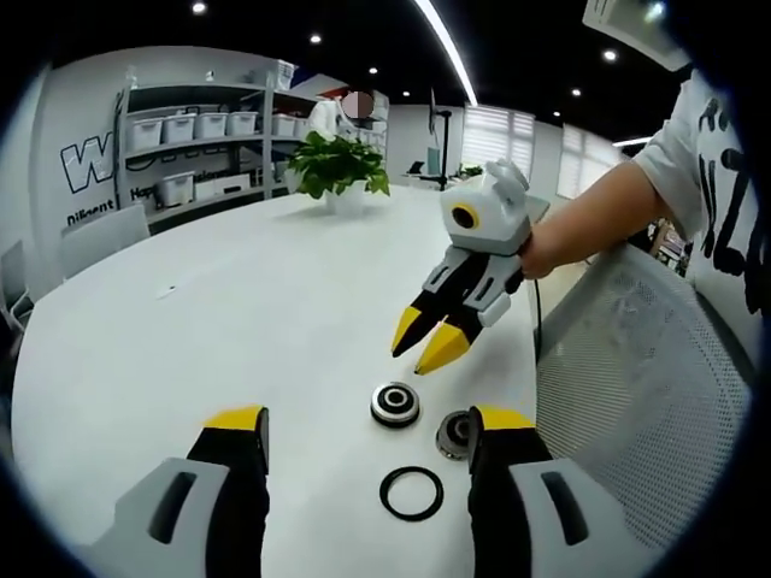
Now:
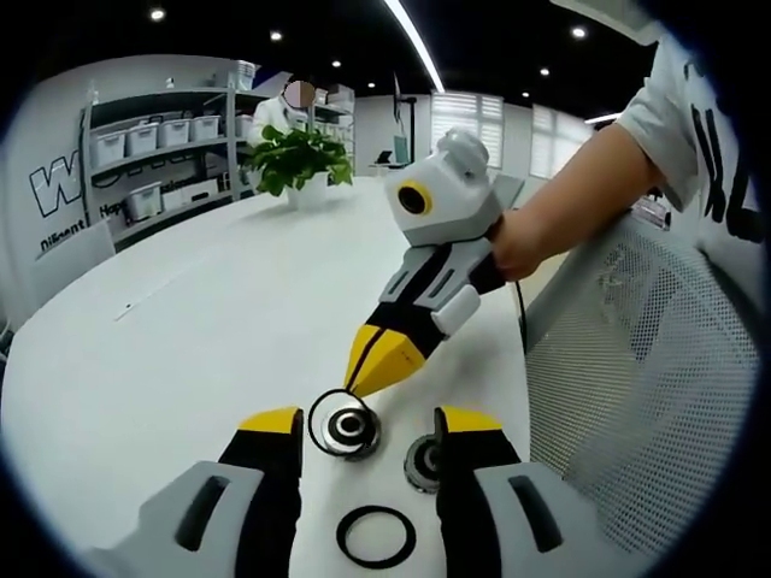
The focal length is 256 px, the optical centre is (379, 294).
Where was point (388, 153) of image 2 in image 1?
[420, 164]
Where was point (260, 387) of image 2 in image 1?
[315, 366]
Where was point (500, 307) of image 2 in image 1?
[519, 315]
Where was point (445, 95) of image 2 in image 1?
[478, 109]
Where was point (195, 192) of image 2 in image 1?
[228, 184]
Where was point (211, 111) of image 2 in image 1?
[248, 107]
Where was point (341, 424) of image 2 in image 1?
[388, 396]
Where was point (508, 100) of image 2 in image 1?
[540, 118]
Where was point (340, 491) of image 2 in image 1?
[384, 453]
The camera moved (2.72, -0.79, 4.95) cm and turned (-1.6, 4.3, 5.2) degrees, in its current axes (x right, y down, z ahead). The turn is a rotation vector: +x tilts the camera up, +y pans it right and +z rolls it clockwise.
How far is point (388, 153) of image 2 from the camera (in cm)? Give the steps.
Same point in image 1: (420, 164)
Lens distortion: too large to triangulate
Depth ~ 201.1 cm
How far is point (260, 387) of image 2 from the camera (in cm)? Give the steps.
Same point in image 1: (315, 366)
Lens distortion: too large to triangulate
Depth ~ 20.3 cm
